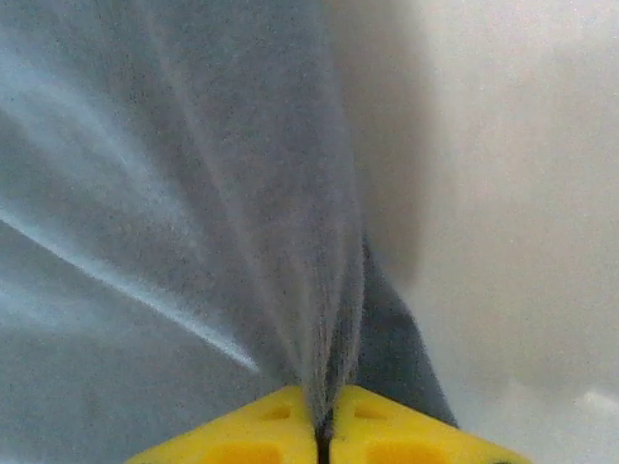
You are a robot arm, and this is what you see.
Query: What's the camera depth reading for point 474,300? A rough figure will do. Tell me briefly.
Result: Estimated at 104 mm.
Query: Compute the depth of point 88,77 in camera coordinates. A rough figure will do. Tell me briefly.
Result: Maybe 122 mm.
Query: Which is further into the scene, point 499,13 or point 52,303? Answer in a sentence.
Result: Point 52,303 is further.
